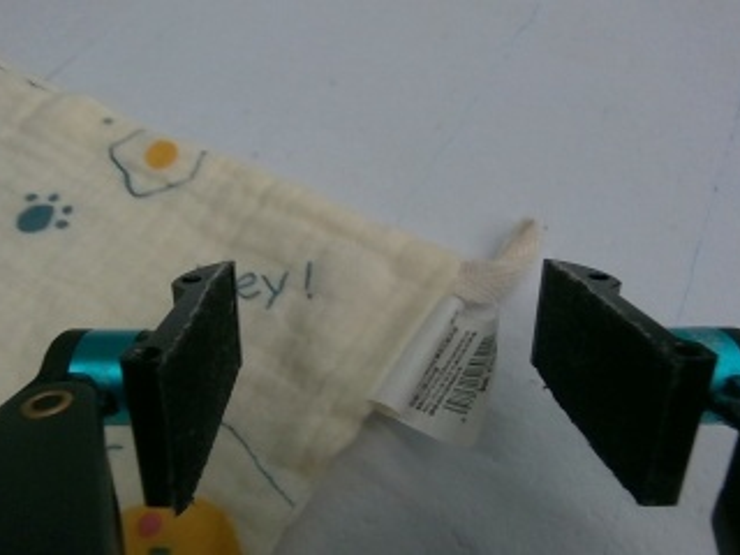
Tell me how wide the small white tag is. [metres] Reply in plain English. Around 0.020 m, I'd say.
Work out which of the cloth and the small white tag is closer to the camera. Reply in plain English. Going with the small white tag.
Judging from the image, how far is the cloth seen at (33, 211) from the small white tag seen at (431, 394)? [metres] Reply in plain English. It's about 0.122 m.
